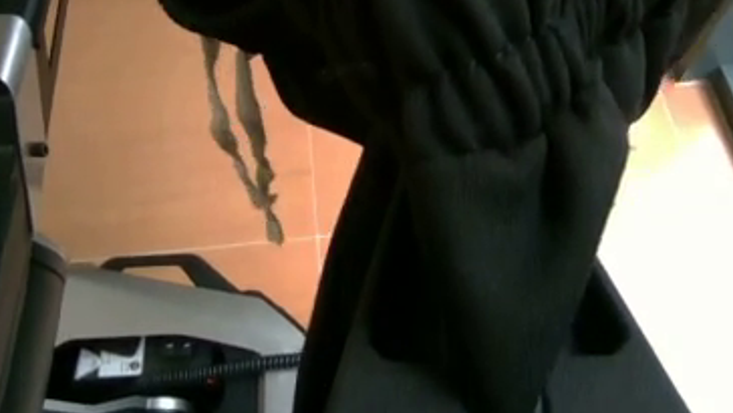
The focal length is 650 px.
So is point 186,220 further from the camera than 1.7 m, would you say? no
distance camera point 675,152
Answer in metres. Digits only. 1.432
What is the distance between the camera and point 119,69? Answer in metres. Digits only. 1.510
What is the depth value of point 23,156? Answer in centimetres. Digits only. 41.9
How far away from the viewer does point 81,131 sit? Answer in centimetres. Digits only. 143.5
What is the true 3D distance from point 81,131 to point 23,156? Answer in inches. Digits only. 43.2
